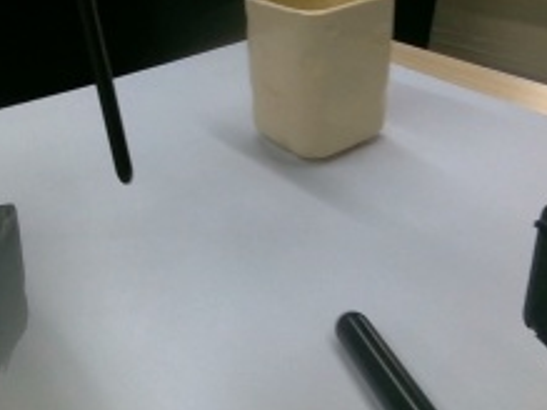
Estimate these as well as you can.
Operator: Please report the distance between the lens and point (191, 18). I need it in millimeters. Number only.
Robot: 957
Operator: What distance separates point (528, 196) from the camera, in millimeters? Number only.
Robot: 346
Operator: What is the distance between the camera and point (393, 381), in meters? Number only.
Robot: 0.22
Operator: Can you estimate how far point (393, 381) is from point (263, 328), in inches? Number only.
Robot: 3
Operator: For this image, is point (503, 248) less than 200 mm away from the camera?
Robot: no
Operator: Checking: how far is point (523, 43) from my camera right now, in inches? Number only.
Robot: 59
